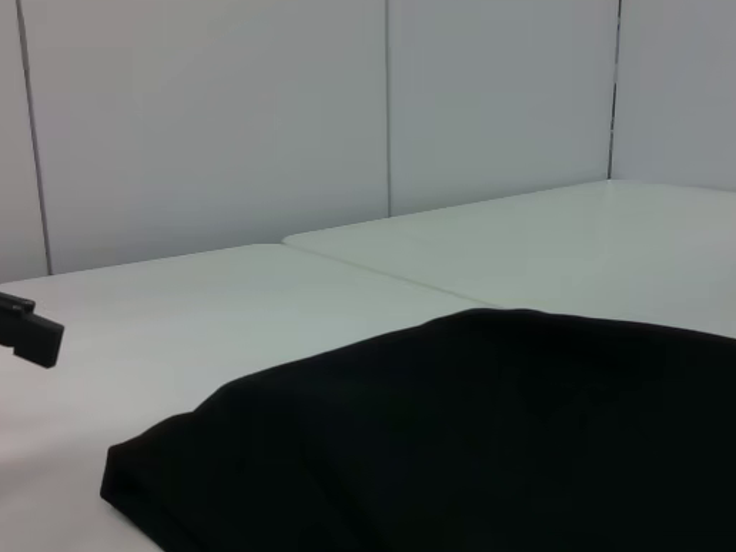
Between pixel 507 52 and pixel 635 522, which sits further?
pixel 507 52

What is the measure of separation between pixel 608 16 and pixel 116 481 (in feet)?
3.325

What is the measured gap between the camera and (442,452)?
416 millimetres

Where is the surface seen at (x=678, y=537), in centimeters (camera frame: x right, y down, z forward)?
(12.2, 10.2, 34.0)

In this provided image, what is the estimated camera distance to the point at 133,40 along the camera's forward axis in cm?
84.3

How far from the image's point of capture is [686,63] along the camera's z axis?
113.7 centimetres

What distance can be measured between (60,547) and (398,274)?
1.480ft

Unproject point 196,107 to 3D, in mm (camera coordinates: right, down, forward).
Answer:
(-176, -173, 891)

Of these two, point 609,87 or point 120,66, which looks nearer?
point 120,66

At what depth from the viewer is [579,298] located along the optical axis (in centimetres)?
67.0

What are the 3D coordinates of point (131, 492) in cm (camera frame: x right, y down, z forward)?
(-10.2, 9.4, 38.4)

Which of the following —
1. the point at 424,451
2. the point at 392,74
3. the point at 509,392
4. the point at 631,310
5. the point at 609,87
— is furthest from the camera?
the point at 609,87

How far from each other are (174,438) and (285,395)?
72 mm

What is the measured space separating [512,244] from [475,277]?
0.460 feet

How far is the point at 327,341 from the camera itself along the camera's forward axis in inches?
22.86

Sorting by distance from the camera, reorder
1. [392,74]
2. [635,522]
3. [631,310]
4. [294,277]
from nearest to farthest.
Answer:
[635,522], [631,310], [294,277], [392,74]

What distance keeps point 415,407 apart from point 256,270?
353 millimetres

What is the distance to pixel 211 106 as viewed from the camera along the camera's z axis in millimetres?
900

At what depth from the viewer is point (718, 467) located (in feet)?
1.302

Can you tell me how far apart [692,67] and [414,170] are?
406 millimetres

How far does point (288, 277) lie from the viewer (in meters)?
0.755

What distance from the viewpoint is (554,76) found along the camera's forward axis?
3.796 feet

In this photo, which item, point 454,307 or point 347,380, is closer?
point 347,380
